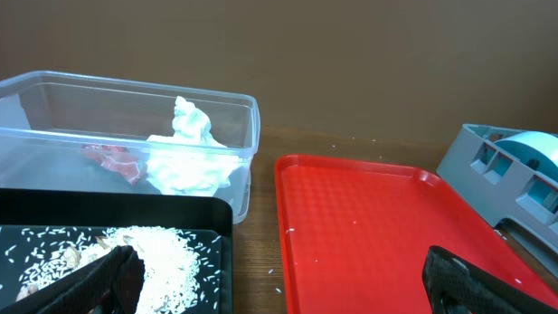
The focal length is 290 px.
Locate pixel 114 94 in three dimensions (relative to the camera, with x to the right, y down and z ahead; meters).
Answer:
(-0.244, -0.092, 0.436)

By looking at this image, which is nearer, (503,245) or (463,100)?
(503,245)

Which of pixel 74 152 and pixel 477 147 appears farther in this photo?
pixel 477 147

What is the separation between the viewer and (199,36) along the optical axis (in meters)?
0.537

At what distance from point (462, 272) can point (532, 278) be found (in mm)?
379

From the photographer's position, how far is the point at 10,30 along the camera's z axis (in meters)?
0.505

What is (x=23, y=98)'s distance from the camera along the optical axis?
0.388 m

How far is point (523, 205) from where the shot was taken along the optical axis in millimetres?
391

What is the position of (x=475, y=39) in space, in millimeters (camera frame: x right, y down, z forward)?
(400, -240, 586)

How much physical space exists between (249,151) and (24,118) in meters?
0.327

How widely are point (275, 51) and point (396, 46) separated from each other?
0.242 metres

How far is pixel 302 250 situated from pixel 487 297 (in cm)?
27.8

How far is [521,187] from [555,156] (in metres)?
0.059

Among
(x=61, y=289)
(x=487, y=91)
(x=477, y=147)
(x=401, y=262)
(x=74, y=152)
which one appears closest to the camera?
(x=61, y=289)

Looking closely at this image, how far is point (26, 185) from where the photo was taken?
32.0cm

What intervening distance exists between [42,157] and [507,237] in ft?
1.935

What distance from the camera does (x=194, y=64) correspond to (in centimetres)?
56.0

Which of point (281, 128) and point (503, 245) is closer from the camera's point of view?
point (503, 245)

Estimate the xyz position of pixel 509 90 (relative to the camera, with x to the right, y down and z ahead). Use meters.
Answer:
(0.522, -0.149, 0.649)

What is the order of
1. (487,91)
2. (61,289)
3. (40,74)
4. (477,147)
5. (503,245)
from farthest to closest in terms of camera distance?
1. (487,91)
2. (477,147)
3. (40,74)
4. (503,245)
5. (61,289)

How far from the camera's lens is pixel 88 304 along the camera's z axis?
0.234 feet

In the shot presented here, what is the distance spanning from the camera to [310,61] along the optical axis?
57.8cm

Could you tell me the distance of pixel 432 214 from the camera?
1.423 feet
